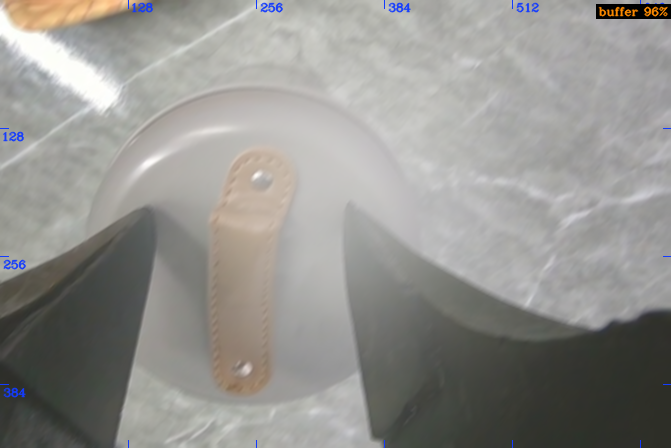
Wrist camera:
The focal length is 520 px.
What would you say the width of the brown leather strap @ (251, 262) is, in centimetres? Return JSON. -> {"answer_cm": 1.8}
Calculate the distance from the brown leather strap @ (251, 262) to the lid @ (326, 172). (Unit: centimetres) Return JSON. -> {"answer_cm": 3.3}
